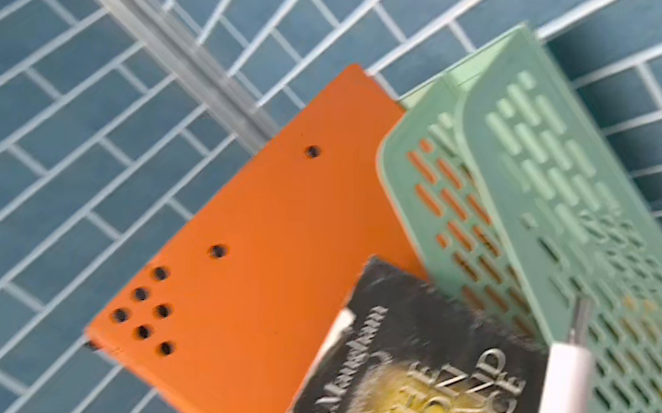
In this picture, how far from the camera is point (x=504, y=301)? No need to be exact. ~38 centimeters
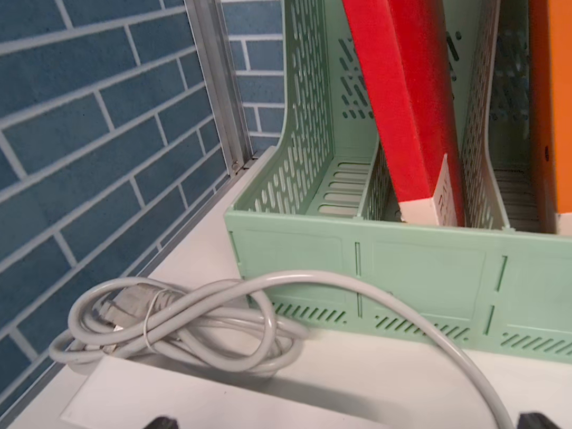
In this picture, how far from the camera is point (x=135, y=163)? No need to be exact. ~40 centimeters
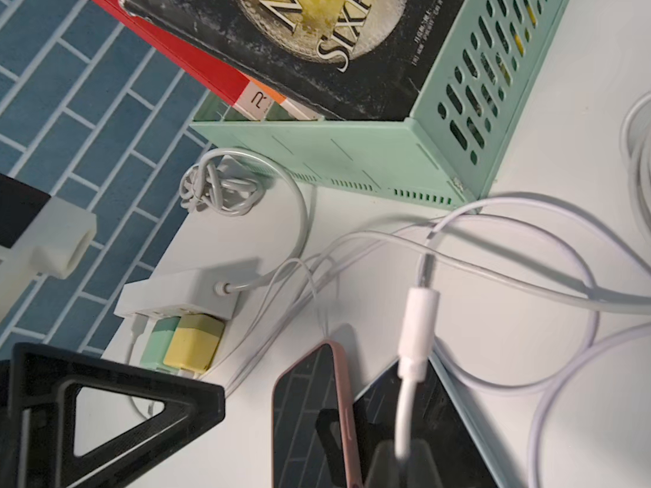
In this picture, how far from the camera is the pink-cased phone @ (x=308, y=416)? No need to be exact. ~27 centimeters
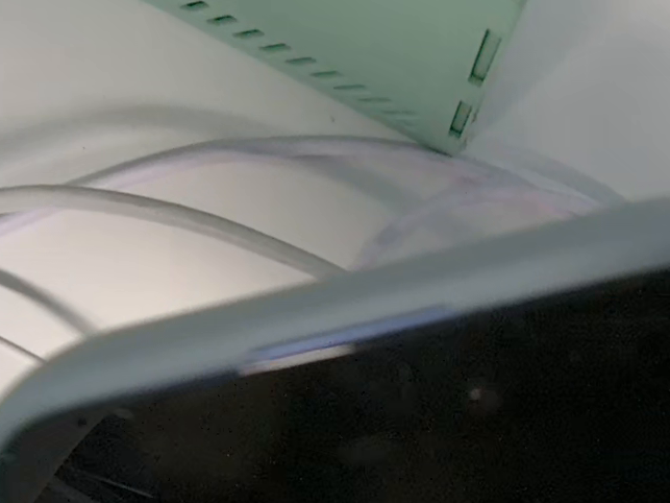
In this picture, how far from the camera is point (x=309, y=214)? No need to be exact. ~20 centimeters
